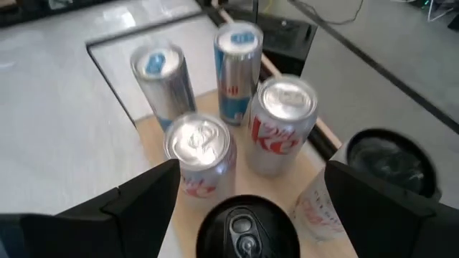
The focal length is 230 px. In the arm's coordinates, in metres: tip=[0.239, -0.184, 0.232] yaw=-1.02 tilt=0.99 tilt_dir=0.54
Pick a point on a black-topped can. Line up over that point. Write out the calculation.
Black-topped can: pixel (247, 226)
Going straight down, the gripper lands at: (250, 191)
Gap right in the image ~ -0.002 m
Gap up in the image ~ -0.019 m
Image right, in the arm's axes = (cos(yaw), sin(yaw)) = (cos(-1.02), sin(-1.02)) = (0.523, -0.852)
Image up, in the arm's axes = (-sin(yaw), cos(yaw)) = (0.852, 0.523)
Move = gap right * image right + gap up * image up = -0.002 * (0.523, -0.852) + (-0.019) * (0.852, 0.523) = (-0.017, -0.008) m
New position = tip + move = (0.239, -0.184) + (-0.017, -0.008) = (0.222, -0.192) m
Length of the move = sqrt((-0.017)**2 + (-0.008)**2) = 0.019 m
Lined up already (within 0.02 m)? 0.019 < 0.02, so yes
